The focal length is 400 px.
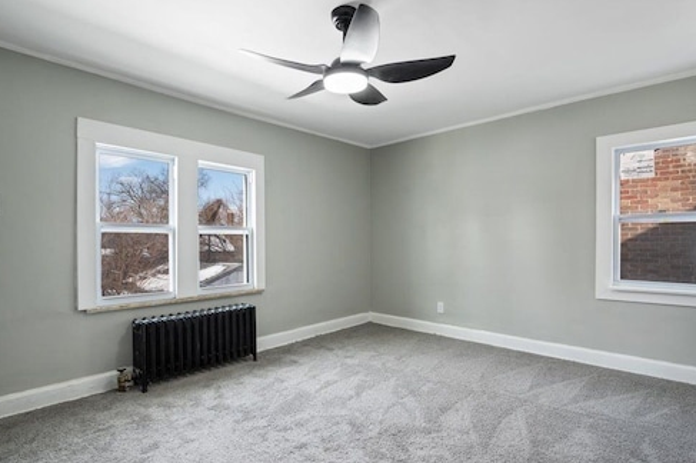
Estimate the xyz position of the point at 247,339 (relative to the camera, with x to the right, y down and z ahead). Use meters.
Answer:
(-0.99, 1.06, 3.82)

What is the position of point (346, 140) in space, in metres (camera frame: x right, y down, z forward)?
(-0.03, -1.19, 5.33)

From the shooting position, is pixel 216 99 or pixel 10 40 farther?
pixel 216 99

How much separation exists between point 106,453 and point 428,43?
3223mm

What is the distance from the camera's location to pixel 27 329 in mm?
2679

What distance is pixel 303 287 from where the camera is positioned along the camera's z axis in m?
4.71

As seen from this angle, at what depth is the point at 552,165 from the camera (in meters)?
4.08

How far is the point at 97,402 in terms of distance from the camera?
2789 mm

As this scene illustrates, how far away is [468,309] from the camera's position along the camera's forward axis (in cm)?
463

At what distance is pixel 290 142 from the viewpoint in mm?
4657

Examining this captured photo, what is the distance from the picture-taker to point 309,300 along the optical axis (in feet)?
15.6

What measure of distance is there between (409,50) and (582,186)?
2208mm

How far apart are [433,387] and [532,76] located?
8.74 feet

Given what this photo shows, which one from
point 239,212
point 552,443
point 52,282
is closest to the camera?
point 552,443

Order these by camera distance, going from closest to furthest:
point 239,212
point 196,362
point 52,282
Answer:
point 52,282 < point 196,362 < point 239,212

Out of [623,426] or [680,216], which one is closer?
[623,426]

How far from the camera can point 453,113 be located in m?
4.33

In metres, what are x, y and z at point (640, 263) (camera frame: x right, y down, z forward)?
(2.62, 0.30, 3.67)

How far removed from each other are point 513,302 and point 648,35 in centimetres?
256

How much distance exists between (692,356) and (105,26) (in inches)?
195

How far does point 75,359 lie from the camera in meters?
2.89

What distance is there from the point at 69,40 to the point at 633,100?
4.47 metres
